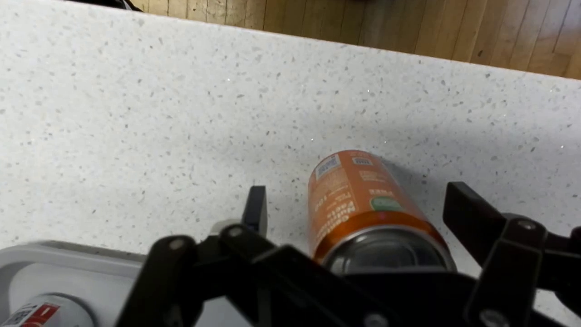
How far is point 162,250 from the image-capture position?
4.03 inches

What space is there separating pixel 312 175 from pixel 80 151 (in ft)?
0.51

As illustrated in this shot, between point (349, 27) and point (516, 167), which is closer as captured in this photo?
point (516, 167)

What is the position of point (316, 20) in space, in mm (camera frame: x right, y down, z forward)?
(70, -422, 1005)

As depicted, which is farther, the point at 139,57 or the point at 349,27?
the point at 349,27

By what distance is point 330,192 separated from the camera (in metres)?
0.16

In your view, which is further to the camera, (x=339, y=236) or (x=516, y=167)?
(x=516, y=167)

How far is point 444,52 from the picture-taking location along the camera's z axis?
1.03 m

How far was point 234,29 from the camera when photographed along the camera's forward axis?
0.652ft

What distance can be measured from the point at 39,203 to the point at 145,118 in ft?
0.34

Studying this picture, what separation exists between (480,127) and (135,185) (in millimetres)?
231

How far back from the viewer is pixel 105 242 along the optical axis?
240 mm

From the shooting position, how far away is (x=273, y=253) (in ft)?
0.31

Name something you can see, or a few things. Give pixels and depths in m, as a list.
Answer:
- orange can [358, 195]: 0.148 m

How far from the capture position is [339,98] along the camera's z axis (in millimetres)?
208

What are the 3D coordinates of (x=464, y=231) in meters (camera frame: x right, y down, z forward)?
(0.074, 0.031, 0.143)

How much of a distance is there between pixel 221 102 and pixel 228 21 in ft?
2.92

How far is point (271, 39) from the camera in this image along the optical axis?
0.20 meters
